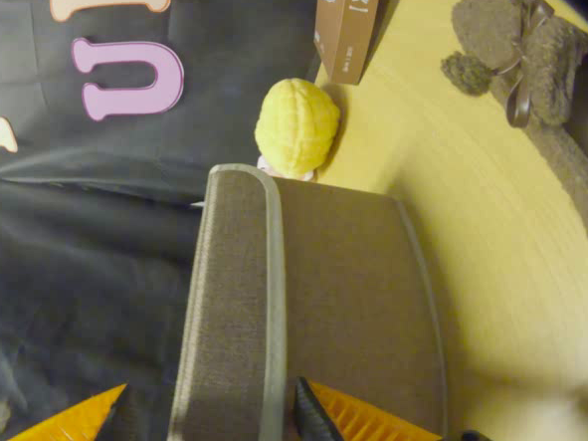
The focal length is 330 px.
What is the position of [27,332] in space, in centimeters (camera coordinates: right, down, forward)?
(-65.1, 30.8, 56.2)

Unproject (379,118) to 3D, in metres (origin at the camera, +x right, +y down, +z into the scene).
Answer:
(0.105, -0.136, 0.358)

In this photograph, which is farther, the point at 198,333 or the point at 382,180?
the point at 382,180

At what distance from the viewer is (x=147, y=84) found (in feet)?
2.366

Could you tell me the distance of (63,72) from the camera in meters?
0.630

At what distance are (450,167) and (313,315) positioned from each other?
174mm

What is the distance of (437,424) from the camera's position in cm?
15.4

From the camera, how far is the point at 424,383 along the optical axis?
170mm

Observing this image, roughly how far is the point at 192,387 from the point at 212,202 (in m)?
0.121

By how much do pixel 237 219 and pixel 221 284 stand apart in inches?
1.92

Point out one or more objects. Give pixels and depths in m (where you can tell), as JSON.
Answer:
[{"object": "storage box", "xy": [359, 310], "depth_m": 0.187}, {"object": "brown fuzzy shoe", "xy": [528, 51]}]

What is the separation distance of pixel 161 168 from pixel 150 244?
0.285m

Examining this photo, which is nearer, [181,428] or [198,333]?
[181,428]

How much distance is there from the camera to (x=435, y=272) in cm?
23.8

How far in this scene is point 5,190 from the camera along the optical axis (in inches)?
32.92

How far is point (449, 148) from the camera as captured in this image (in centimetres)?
24.4

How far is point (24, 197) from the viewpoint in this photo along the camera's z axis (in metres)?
0.843

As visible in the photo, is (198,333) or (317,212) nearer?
(198,333)
